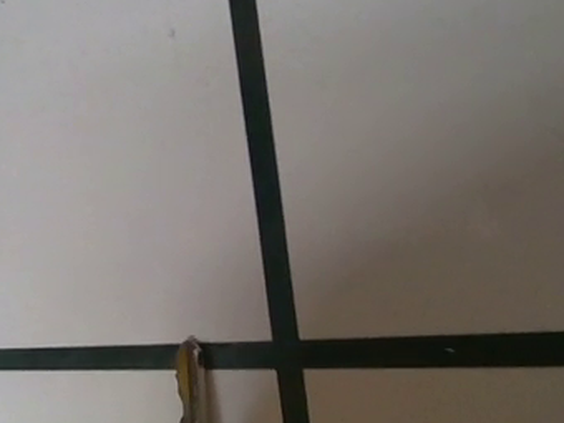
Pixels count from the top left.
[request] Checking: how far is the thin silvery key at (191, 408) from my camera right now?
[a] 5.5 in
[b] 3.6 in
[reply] b
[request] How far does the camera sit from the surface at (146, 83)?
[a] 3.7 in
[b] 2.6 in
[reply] a
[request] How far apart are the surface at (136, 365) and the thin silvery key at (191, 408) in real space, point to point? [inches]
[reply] 0.5 in
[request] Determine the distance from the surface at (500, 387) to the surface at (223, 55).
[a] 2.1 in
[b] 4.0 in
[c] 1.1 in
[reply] a
